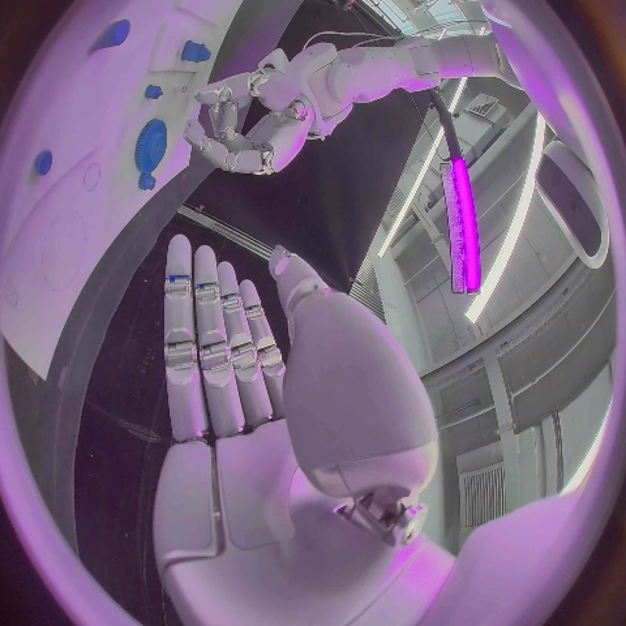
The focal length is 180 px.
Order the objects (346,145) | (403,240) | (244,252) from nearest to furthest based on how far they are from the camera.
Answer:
(346,145), (244,252), (403,240)

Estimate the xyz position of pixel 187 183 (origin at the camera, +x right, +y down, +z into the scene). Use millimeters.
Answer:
(-276, -240, 310)

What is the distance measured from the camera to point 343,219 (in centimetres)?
98.6

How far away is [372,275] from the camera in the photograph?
194.2 centimetres

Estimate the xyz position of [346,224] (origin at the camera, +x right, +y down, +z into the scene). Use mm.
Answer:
(243, -429, 1011)

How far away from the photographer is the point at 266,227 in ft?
3.079

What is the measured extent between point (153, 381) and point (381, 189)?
140.7 centimetres

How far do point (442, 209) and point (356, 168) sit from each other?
2257 mm

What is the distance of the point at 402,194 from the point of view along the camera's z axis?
2407 mm

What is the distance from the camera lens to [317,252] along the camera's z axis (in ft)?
3.541

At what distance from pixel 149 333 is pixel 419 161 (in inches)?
160.93

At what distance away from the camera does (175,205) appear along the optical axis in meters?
0.299

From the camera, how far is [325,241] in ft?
3.432

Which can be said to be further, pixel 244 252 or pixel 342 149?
pixel 244 252

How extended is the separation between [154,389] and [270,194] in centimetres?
90.9

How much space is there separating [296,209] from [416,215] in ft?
8.409

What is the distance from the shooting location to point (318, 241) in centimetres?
104.1

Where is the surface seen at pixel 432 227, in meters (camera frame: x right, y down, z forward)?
(1.882, -1.019, 2.123)

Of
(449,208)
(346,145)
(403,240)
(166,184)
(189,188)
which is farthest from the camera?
(403,240)

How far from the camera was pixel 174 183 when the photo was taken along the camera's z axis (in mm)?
256

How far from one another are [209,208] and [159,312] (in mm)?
499

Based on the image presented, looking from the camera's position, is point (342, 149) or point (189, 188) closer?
point (189, 188)

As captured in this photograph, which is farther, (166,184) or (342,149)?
(342,149)
